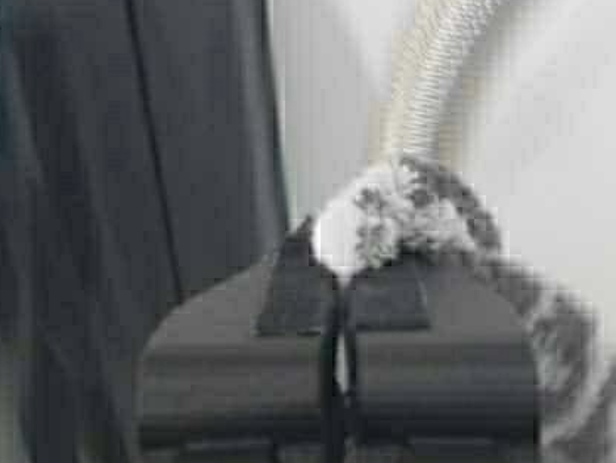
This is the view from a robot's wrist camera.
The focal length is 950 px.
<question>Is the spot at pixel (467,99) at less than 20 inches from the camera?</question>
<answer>yes</answer>
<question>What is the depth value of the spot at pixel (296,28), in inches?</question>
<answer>15.4 inches</answer>
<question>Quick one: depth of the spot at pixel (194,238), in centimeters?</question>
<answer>41.0 centimeters</answer>
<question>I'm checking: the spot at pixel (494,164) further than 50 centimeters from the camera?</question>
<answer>no</answer>
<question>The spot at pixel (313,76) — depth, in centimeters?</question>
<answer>39.7 centimeters</answer>
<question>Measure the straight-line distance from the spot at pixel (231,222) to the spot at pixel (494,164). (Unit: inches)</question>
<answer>5.1 inches</answer>
